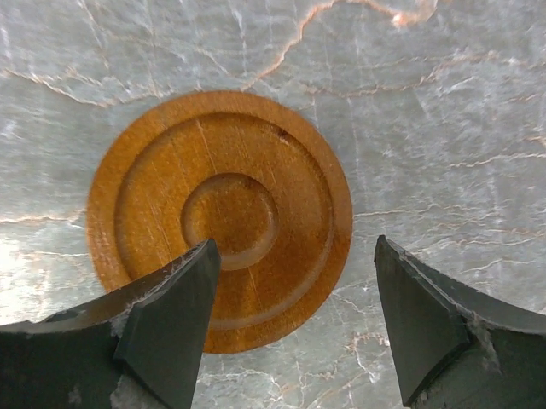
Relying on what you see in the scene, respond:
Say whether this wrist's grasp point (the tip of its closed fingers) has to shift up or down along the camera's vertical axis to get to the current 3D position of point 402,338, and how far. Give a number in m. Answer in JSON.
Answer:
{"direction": "down", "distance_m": 0.023}

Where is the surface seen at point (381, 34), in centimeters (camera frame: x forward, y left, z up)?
(17.8, -5.4, 8.4)

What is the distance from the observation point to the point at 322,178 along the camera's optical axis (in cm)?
16.4

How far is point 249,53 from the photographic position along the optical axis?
0.544 ft

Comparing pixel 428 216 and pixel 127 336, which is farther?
pixel 428 216

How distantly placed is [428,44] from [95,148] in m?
0.166

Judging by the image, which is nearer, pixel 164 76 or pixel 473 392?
pixel 473 392

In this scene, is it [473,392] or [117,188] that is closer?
[473,392]

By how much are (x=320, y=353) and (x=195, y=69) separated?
14.2cm

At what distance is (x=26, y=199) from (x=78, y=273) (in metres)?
0.034

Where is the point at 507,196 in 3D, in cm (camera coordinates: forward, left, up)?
(19.6, -13.1, 0.5)

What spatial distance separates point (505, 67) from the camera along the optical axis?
194 millimetres

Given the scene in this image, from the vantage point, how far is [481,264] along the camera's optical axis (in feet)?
0.634

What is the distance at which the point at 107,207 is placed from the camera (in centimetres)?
14.6

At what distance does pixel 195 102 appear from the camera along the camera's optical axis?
0.151 m

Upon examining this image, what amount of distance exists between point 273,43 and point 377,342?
153 mm

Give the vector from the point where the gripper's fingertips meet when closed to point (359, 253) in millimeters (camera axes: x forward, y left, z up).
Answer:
(29, -33, -7)

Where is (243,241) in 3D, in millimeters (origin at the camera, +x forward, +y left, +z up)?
(162, 12, -16)

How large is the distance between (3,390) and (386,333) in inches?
6.58

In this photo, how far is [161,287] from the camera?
0.096 meters

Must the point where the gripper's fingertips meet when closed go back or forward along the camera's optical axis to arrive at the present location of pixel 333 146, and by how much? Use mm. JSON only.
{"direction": "forward", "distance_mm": 25}

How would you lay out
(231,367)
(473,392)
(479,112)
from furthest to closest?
(479,112) → (231,367) → (473,392)

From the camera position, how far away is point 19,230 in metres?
0.149

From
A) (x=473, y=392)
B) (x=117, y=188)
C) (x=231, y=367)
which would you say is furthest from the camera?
(x=231, y=367)

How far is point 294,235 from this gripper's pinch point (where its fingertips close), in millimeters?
15

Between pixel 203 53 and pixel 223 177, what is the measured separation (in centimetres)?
5.5

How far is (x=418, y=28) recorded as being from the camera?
0.599 feet
